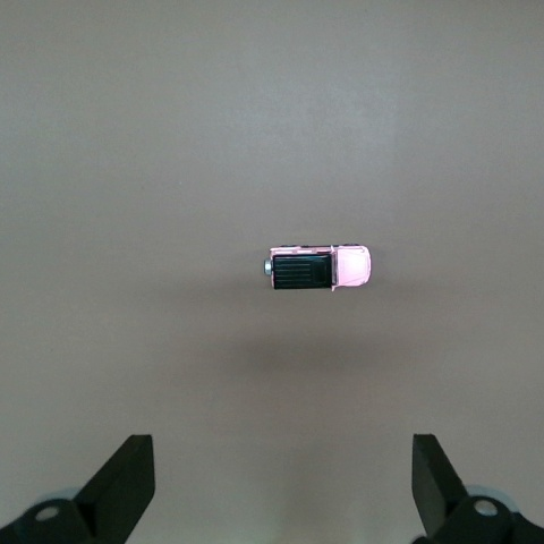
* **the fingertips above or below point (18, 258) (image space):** below
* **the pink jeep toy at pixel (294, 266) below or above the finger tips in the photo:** above
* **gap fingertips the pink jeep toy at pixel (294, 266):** 37.3cm
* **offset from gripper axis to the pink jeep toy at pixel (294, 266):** left by 1.2cm, then up by 4.2cm
